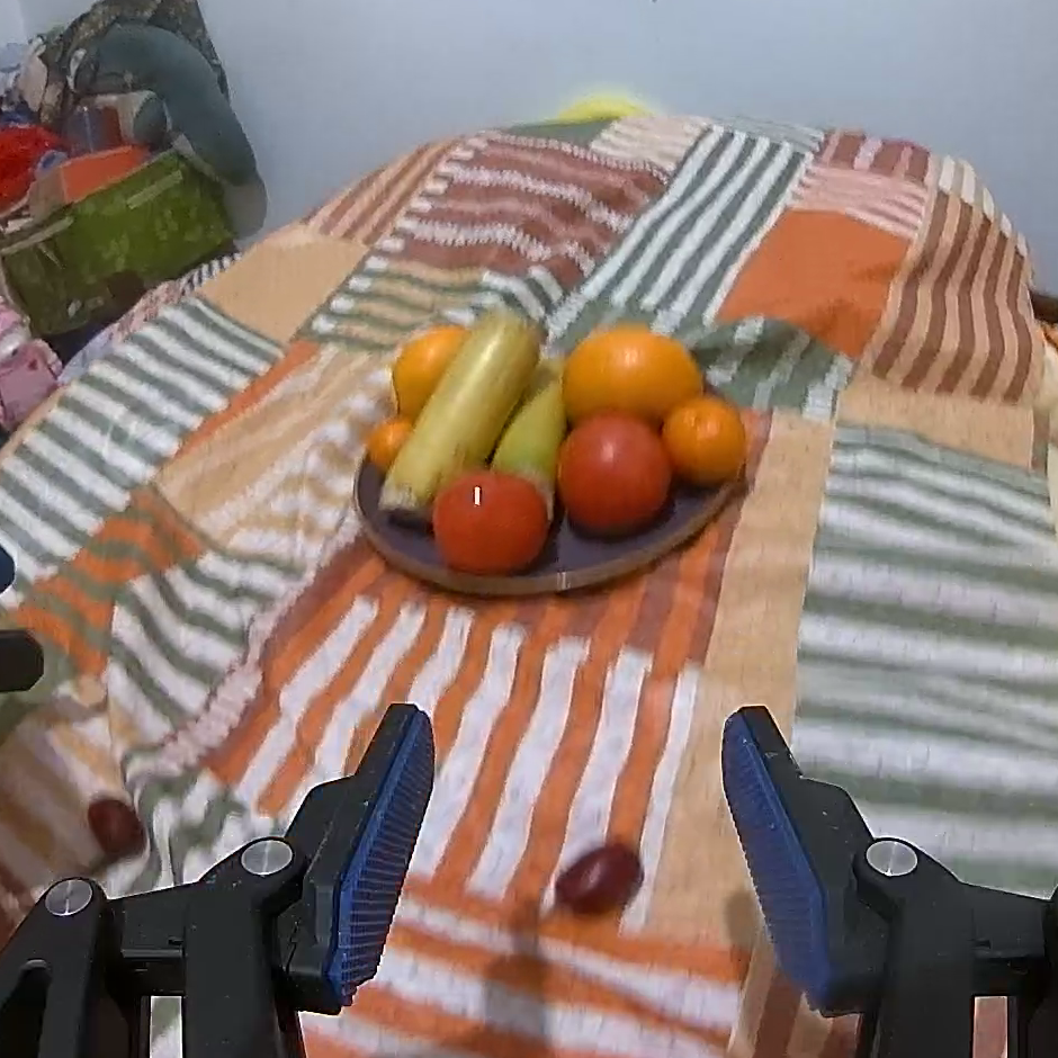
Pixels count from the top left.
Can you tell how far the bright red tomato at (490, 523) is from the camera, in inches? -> approximately 10.7 in
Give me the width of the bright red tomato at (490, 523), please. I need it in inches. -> approximately 1.9 in
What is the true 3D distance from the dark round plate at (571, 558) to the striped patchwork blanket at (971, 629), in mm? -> approximately 172 mm
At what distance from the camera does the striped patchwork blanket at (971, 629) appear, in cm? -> approximately 25.0 cm
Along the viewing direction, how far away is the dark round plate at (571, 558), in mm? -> approximately 294 mm
